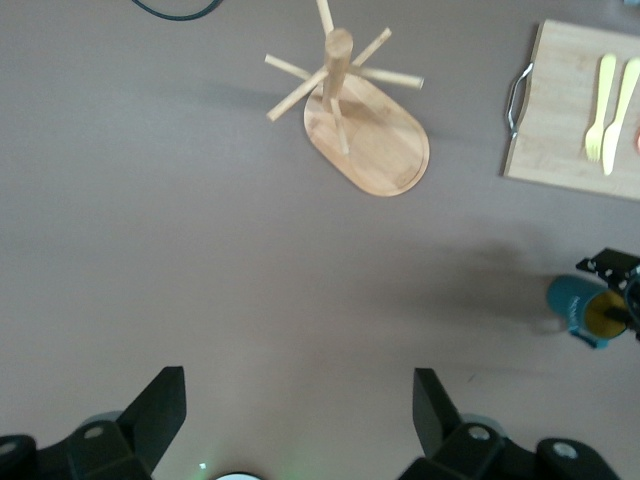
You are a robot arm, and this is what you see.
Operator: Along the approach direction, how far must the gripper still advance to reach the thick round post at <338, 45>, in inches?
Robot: 7.3
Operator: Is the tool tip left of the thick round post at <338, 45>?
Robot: Yep
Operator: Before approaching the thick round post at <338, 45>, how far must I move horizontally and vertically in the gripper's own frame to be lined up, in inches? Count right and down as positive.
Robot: (0.9, -8.5)
